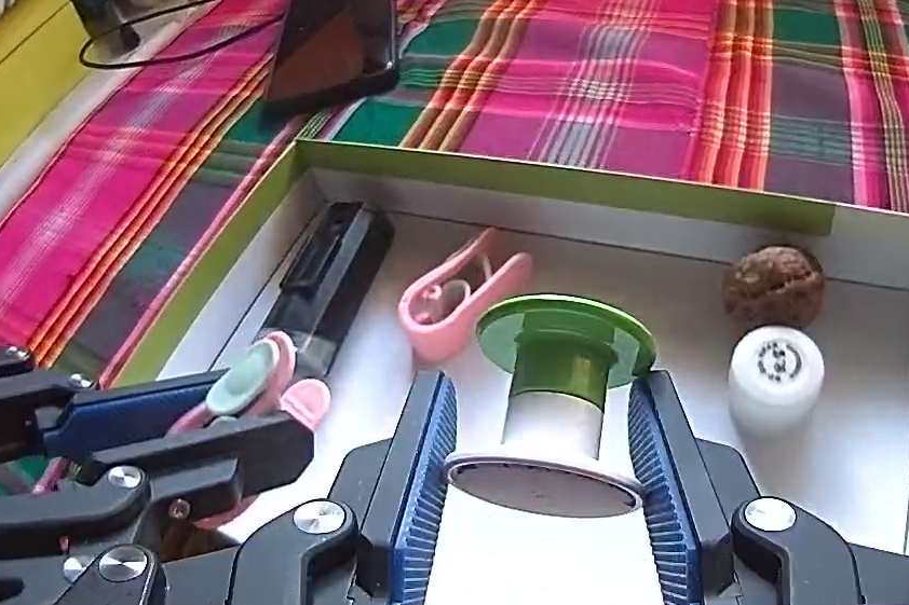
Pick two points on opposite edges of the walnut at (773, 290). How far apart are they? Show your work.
Real size ≈ 2.3 cm
Edge pixels: (773, 246), (774, 325)
Size in the image = √((774 − 773)² + (325 − 246)²) = 79 px
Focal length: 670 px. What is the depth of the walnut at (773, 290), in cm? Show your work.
Depth = focal length × real size ÷ size in the image = 670 × 2.3 ÷ 79 = 19.5 cm
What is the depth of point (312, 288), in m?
0.212
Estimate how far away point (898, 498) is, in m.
0.154
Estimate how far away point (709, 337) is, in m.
0.202
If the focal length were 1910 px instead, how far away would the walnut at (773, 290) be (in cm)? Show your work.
Depth = focal length × real size ÷ size in the image = 1910 × 2.3 ÷ 79 = 55.6 cm
